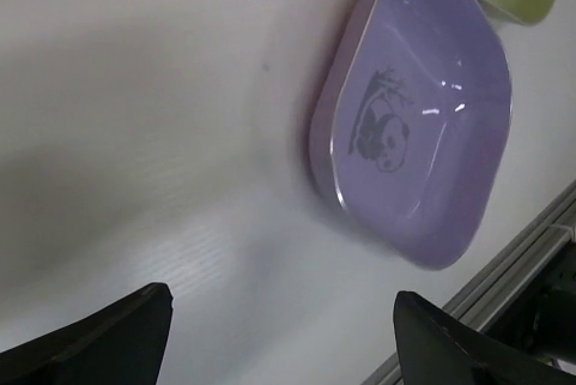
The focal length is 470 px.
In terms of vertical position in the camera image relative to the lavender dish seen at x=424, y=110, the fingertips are further down.
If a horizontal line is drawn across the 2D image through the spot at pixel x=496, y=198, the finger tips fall below it.
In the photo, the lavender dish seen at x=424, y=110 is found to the right of the gripper.
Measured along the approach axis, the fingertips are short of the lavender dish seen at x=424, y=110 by 16.4 cm.
